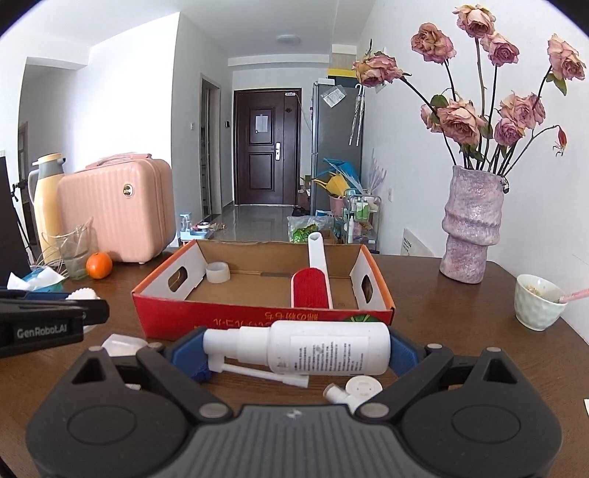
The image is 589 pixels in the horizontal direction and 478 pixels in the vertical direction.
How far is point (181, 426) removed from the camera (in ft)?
0.16

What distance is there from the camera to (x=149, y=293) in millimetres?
346

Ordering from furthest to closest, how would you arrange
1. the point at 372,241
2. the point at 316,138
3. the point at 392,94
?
the point at 316,138, the point at 372,241, the point at 392,94

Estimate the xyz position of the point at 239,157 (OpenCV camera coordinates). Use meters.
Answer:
(-0.999, -1.934, 4.539)

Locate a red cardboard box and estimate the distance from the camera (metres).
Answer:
(258,316), 0.307 metres

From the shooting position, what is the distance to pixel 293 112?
13.708ft

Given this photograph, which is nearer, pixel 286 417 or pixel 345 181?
pixel 286 417

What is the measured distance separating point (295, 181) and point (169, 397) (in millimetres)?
4845

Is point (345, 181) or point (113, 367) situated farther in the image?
point (345, 181)

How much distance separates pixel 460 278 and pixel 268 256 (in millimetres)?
412

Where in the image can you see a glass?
(76,254)

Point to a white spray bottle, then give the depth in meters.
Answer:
(313, 348), 0.118 meters

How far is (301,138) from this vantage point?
4.36 metres

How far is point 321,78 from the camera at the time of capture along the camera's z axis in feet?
8.26

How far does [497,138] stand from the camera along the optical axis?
0.35 meters

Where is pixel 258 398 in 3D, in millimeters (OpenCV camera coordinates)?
(-39, 140, 265)

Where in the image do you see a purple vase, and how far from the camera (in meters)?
(471, 228), 0.465 meters

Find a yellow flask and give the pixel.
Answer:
(46, 206)

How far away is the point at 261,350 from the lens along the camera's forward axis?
0.395 feet

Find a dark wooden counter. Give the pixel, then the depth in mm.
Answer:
[460, 331], 364 mm

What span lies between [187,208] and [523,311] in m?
3.34

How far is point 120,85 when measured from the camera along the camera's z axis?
2.08 metres

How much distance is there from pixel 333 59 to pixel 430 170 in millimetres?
2933
